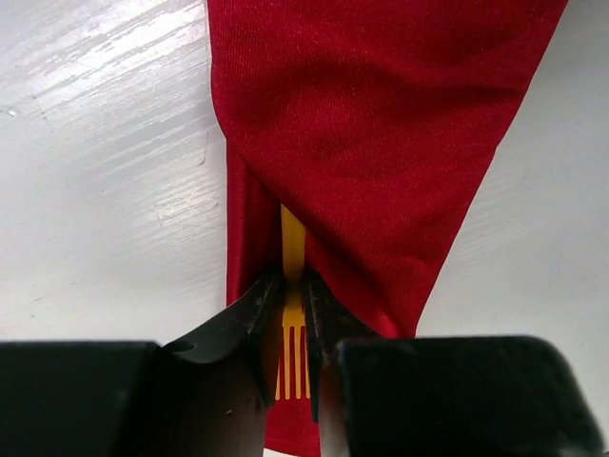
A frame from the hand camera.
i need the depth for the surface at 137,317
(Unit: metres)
Its depth is about 0.166 m.
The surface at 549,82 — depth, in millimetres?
Approximately 119 mm.
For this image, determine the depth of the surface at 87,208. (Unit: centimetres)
I'd estimate 13.2 cm.
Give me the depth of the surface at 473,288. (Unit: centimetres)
Looks like 17.3 cm.
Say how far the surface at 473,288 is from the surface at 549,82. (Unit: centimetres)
Best guess: 9.2 cm.
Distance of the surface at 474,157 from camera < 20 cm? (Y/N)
Y
